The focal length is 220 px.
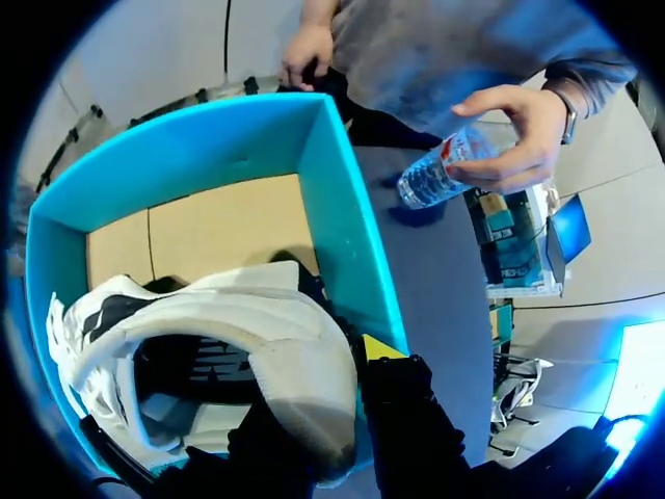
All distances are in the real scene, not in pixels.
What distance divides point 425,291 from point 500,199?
0.95 meters

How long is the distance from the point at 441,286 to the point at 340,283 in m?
0.20

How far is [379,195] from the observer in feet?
1.04

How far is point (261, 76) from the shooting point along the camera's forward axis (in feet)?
3.25

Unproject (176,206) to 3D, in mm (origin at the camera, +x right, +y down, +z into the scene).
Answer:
(-211, -61, 205)

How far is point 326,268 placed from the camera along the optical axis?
0.775 feet

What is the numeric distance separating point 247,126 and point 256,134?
1.6 cm

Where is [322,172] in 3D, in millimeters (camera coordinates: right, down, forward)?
(-22, -74, 184)

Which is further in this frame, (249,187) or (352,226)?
(249,187)

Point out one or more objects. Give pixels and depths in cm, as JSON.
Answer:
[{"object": "box wall", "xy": [342, 235], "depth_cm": 17.9}]

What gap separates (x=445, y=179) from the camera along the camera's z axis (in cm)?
23.4

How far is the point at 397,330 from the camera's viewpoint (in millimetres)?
137

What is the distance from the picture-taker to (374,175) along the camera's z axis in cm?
31.9

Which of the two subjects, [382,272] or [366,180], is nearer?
[382,272]

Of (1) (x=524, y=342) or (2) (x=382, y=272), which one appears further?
(1) (x=524, y=342)

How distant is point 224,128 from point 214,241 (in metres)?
0.13

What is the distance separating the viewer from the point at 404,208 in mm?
328

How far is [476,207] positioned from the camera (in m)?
1.04
